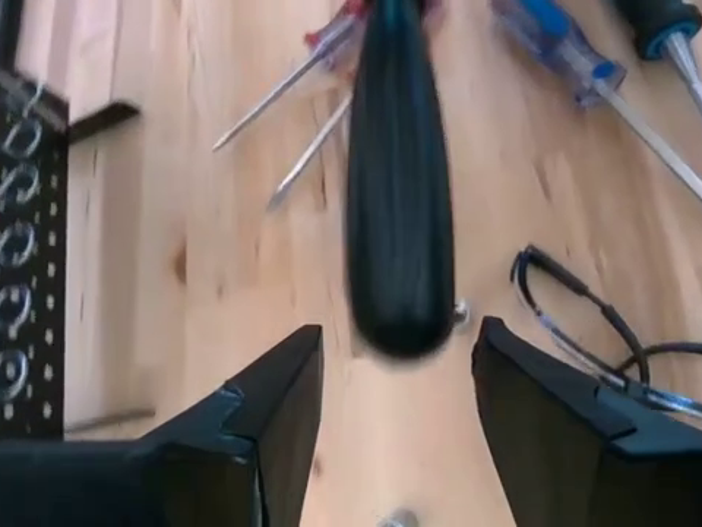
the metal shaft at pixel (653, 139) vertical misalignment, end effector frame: 3.4 centimeters up
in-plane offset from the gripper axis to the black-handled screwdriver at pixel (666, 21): 15.3 centimeters right, then 9.4 centimeters up
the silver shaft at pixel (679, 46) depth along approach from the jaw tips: 18.1 centimeters
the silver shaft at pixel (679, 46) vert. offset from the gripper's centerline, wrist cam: 8.1 centimeters up
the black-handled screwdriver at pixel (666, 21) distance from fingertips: 25.6 centimeters
